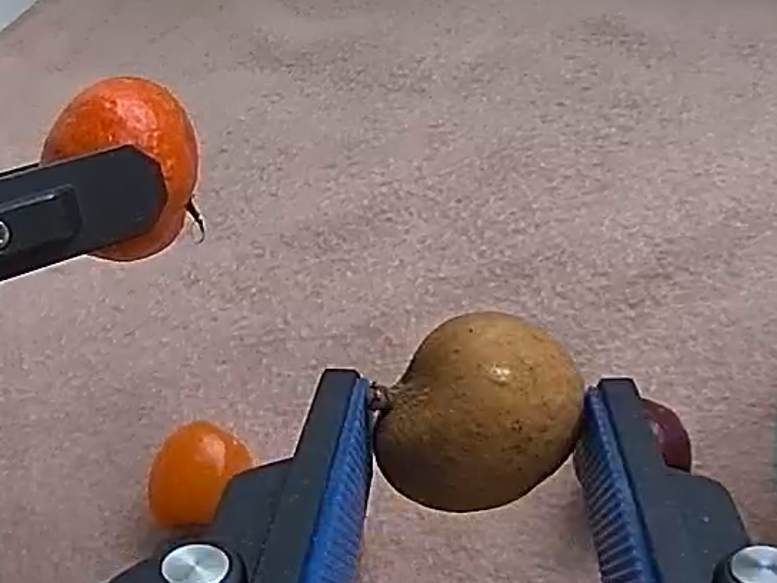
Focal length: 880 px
the depth at the brown fruit located at (480, 420)? Tell me briefly.
Answer:
That's 12.0 cm.
Does the brown fruit located at (480, 420) fit in 5 cm of space side to side? (Y/N)
Answer:
Y
